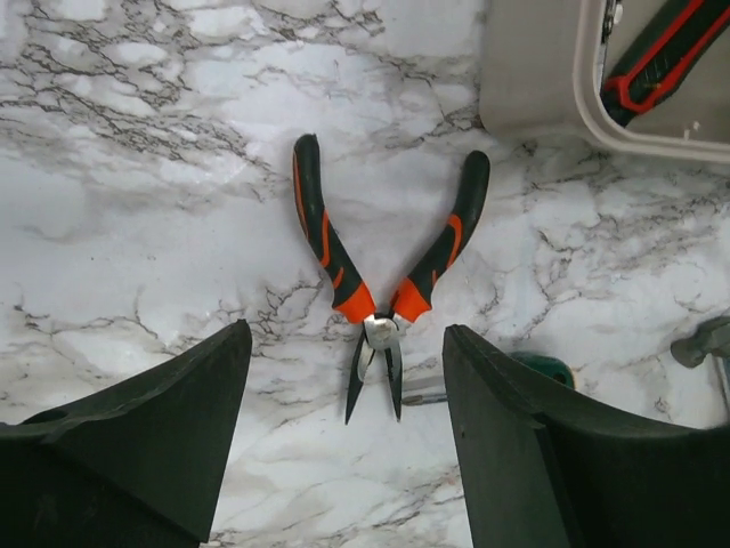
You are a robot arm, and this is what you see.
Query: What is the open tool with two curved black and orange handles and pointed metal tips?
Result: It is a pair of needle-nose pliers.
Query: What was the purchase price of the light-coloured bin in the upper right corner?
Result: The photo does not show that.
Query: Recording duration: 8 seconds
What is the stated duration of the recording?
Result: 8 seconds
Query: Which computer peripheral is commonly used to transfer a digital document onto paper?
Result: A printer
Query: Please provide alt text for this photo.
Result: A hand tool lies open on a white and grey marbled surface between two dark gripper fingers, with a pale bin nearby.
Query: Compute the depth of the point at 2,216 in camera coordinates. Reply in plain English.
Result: About 20.4cm from the camera.
